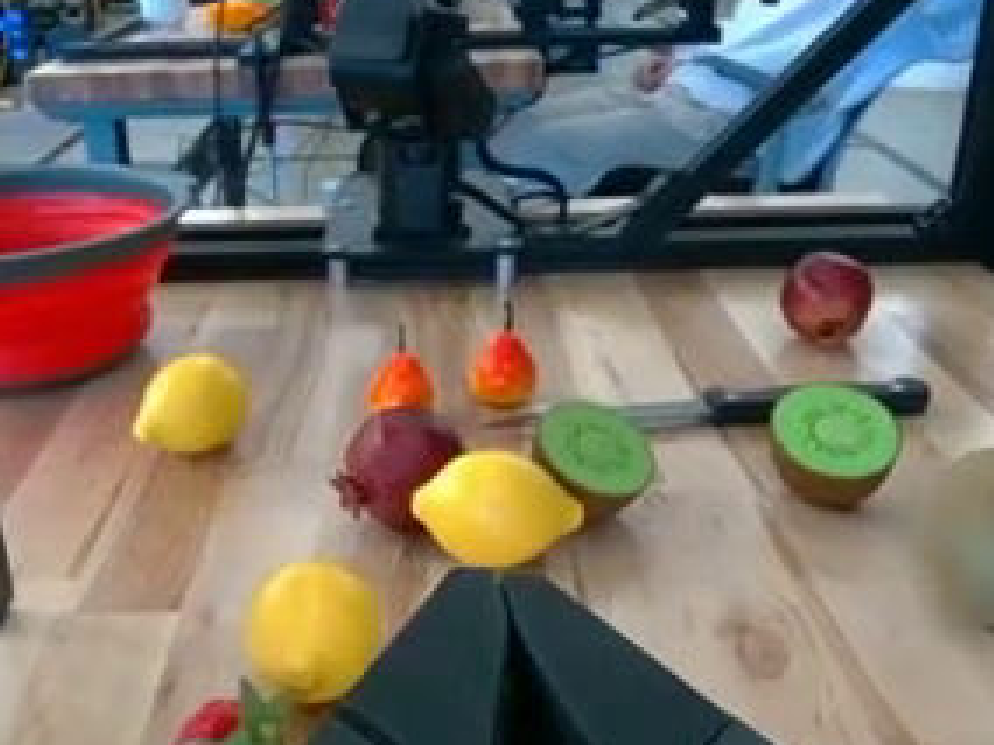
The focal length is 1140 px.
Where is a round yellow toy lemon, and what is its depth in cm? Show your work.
Position in the image: (498, 508)
Endpoints: (453, 459), (536, 554)
Apparent size = √((536 − 453)² + (554 − 459)²) = 126 px
Real size ≈ 4.6 cm
Distance from the camera = focal length × real size ÷ apparent size = 1140 × 4.6 ÷ 126 = 41.6 cm
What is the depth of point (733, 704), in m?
0.35
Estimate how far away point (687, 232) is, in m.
0.75
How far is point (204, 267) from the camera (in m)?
0.75
